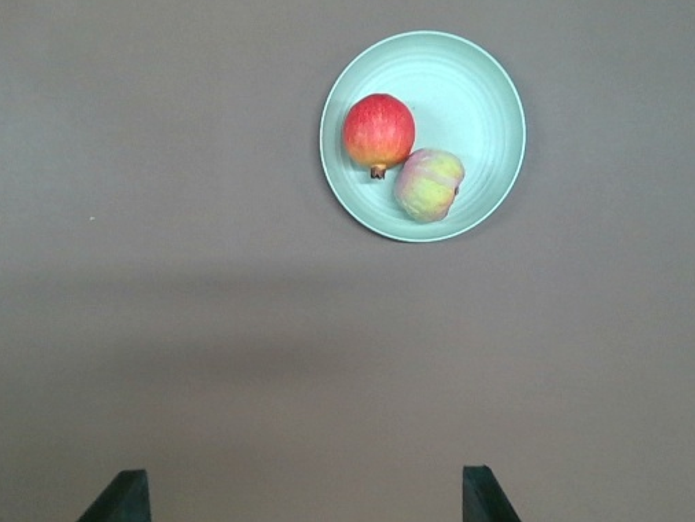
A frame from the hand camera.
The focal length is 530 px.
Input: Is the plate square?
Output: No, the plate is round.
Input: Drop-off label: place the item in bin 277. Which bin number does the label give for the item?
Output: The label says bin 277.
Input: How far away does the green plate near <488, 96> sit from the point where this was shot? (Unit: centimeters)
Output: 60
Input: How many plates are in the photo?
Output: One plate.
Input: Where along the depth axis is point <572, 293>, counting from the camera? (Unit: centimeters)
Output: 63
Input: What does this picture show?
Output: A pale green plate holding a red pomegranate and a yellow-green and pinkish fruit-like item sits on a plain grey-brown surface, with two dark gripper tips at the bottom edge.
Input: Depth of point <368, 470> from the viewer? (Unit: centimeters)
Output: 66
